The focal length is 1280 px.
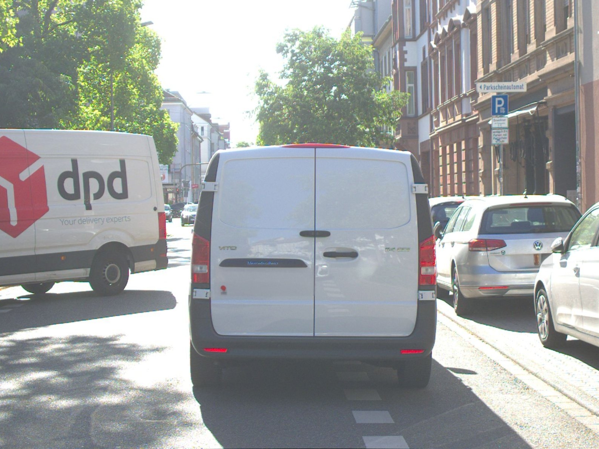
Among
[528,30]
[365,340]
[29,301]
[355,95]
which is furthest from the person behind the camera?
[355,95]

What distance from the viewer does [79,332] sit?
47.8 ft

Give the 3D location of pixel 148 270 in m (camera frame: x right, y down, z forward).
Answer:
(-2.38, 0.72, 20.28)

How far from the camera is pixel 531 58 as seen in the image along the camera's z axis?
115 ft

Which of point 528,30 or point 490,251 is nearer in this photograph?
point 490,251

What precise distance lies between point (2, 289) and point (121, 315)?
249 cm

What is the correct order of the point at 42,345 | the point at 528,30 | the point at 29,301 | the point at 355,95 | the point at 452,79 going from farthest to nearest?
the point at 452,79
the point at 355,95
the point at 528,30
the point at 29,301
the point at 42,345

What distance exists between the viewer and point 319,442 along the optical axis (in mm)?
8067

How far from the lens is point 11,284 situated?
1816 centimetres

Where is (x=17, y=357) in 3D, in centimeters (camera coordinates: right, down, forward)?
(-272, 128, 1237)

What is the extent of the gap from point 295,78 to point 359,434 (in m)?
42.1

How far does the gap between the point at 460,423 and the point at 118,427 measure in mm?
2327

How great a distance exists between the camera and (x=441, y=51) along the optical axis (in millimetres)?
52638

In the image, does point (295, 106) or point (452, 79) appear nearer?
point (295, 106)

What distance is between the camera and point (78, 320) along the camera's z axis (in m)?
16.2

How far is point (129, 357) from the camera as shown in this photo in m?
12.1

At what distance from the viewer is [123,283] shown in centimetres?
1970

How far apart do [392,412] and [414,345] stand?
1.70 feet

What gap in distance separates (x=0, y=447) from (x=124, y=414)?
1.28 metres

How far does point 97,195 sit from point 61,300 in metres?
1.71

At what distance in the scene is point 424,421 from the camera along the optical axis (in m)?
8.84

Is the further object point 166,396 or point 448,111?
point 448,111

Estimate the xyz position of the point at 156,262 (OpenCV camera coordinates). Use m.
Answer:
(-2.25, 0.59, 20.24)
